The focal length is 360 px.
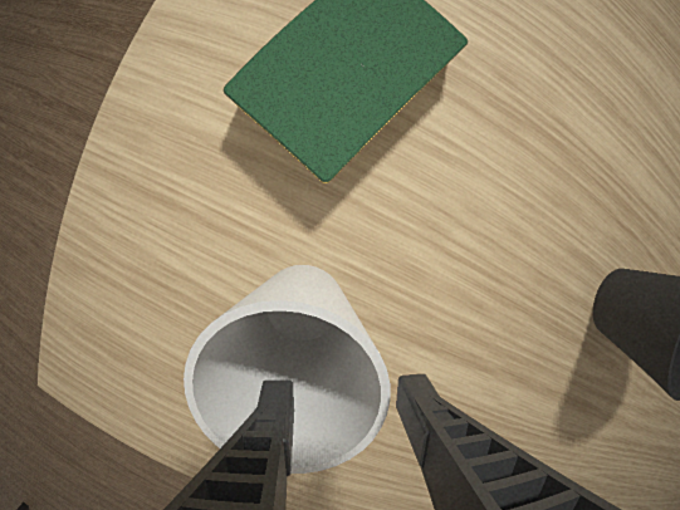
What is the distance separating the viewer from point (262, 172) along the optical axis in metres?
0.184

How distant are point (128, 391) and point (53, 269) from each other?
10.0cm

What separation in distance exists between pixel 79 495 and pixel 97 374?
6.511 feet

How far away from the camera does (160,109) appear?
17.4cm

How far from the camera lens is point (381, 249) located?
194mm

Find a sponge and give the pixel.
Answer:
[345,68]

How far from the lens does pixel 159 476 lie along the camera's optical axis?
1192mm

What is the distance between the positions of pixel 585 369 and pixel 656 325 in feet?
0.301

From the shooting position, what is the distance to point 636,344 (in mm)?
155

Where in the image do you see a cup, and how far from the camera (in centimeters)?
(299, 354), 18.2 centimeters

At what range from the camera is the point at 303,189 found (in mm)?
186

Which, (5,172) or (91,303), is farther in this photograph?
(5,172)

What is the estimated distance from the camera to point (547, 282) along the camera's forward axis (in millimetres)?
202

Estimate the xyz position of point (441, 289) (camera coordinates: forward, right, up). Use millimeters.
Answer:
(199, 59, -20)

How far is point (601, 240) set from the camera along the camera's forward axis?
0.199 metres

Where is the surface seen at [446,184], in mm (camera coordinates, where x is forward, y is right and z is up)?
(189, 59, 39)
